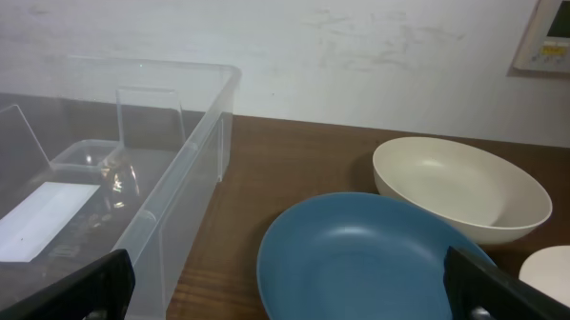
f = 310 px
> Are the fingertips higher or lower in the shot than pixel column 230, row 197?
Lower.
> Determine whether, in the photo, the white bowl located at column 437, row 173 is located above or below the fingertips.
Above.
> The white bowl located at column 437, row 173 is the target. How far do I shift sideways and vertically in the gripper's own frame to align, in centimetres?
24 cm right; 15 cm down.
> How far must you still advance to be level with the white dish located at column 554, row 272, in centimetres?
14 cm.
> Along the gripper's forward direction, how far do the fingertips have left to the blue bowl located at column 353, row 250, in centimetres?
18 cm.
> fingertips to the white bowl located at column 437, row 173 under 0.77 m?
Yes.
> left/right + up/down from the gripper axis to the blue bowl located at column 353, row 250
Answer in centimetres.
7 cm right; 16 cm down.
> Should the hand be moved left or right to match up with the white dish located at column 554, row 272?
Right.
